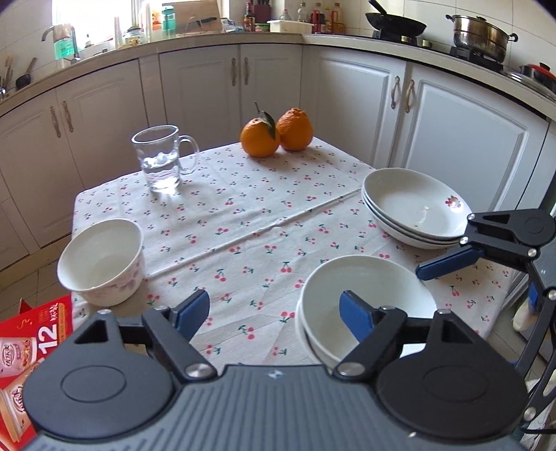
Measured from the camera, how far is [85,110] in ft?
2.45

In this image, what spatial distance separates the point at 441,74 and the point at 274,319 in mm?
973

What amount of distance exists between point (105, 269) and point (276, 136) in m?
0.38

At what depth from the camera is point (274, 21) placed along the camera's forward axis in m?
1.01

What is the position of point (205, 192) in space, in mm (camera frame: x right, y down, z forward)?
(-114, -67, 409)

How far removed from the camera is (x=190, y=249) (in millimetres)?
311

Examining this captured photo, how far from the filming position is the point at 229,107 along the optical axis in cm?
114.4

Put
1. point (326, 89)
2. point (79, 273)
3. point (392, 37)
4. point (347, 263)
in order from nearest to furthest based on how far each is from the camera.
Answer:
point (347, 263), point (79, 273), point (392, 37), point (326, 89)

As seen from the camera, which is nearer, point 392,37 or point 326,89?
point 392,37

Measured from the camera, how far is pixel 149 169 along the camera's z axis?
37.6 cm

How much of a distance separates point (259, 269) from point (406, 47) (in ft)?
3.11

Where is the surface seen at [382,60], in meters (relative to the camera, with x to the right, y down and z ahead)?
(0.432, -0.702, 0.811)

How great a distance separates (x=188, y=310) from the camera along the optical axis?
12.0 centimetres

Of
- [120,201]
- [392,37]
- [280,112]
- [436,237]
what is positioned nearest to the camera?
[436,237]

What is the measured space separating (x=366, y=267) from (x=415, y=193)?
0.27 metres

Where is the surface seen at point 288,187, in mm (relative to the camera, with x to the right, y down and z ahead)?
(22, -77, 427)

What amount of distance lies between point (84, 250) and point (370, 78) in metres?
1.14

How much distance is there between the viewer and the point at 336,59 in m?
1.00

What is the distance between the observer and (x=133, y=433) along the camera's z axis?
32 mm

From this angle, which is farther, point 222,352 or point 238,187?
point 238,187

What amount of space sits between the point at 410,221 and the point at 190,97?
105.1 cm

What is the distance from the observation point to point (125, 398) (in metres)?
0.04

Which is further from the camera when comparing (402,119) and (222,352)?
(402,119)
